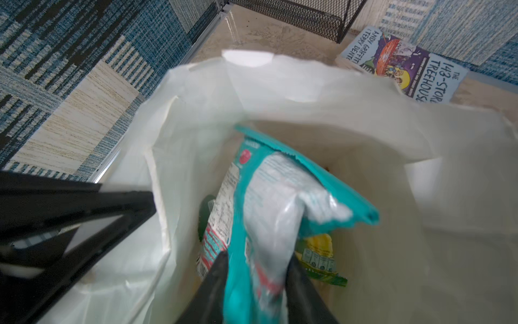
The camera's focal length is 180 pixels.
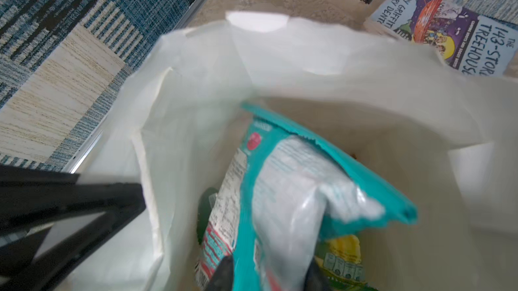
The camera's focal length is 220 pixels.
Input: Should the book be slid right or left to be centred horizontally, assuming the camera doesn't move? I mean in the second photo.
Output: left
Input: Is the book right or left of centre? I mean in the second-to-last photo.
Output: right
